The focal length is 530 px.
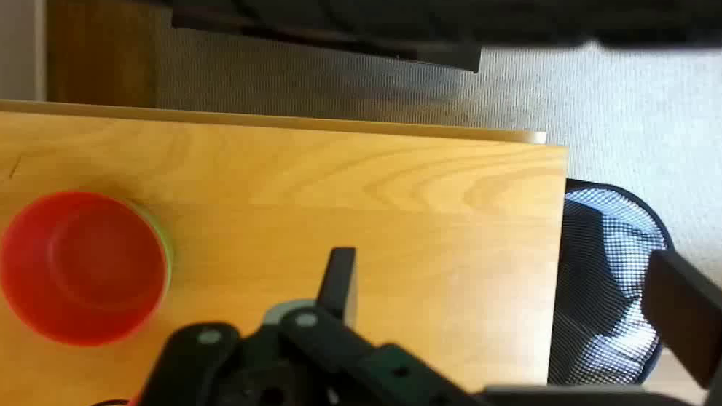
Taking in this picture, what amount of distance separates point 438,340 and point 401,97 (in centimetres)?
80.3

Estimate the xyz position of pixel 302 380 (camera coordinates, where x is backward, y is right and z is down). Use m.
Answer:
(-0.112, -0.012, 0.037)

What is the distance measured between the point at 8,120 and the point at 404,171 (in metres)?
0.322

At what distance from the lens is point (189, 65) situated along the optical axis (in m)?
1.196

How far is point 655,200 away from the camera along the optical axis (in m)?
1.220

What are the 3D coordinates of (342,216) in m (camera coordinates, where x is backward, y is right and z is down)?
(-0.467, -0.015, 0.012)

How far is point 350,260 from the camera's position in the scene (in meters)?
0.146

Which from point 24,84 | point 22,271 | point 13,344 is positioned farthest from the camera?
point 24,84

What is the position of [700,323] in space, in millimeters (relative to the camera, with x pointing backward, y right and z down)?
(-124, 82, 29)

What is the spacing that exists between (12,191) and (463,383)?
0.419 m

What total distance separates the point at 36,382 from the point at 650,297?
50.6 centimetres

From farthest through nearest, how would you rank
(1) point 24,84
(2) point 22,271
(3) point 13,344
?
(1) point 24,84 → (3) point 13,344 → (2) point 22,271

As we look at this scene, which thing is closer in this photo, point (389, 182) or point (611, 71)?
point (389, 182)

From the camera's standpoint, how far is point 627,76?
3.899 feet

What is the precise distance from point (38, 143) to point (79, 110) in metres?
0.042

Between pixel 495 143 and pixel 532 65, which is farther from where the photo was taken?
pixel 532 65

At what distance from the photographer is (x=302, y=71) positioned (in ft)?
3.923

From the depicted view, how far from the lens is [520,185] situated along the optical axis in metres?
0.467

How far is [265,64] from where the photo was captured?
119.5cm

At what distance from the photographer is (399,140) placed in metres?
0.461

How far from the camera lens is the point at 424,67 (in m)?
1.193

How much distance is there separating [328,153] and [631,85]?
1.001 m

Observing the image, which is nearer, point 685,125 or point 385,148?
point 385,148
